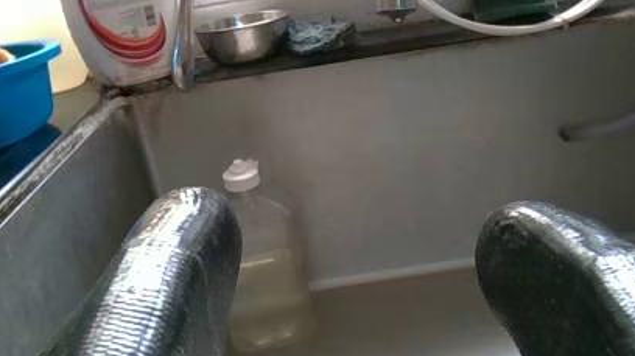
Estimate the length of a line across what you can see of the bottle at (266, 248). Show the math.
Actual size ~ 13.6 cm
Edge pixels: (264, 193), (271, 347)
Size in pixels = sqrt((271 - 264)**2 + (347 - 193)**2) = 154 px
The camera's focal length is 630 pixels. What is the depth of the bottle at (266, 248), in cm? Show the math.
Distance = focal length * actual size / size in pixels = 630 * 13.6 / 154 = 55.6 cm
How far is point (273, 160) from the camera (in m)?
0.567
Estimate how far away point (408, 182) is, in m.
0.578
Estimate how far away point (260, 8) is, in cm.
57.3
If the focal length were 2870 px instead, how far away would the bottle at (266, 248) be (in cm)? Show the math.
Distance = focal length * actual size / size in pixels = 2870 * 13.6 / 154 = 253.5 cm
